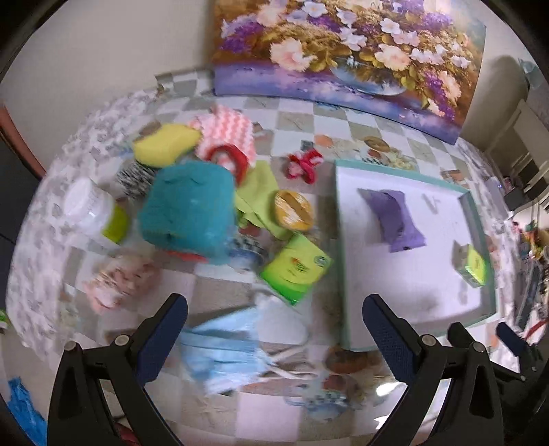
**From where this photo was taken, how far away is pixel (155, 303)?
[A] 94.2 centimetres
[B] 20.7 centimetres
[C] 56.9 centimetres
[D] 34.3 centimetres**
B

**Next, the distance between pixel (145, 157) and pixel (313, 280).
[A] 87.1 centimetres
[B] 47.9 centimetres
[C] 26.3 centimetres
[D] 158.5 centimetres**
C

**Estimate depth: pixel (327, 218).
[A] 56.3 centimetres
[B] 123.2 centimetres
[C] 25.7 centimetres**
C

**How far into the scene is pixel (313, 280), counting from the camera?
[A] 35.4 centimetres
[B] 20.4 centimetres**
B

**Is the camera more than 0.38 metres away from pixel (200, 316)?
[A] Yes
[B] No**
B

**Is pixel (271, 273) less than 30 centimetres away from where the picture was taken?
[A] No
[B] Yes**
B

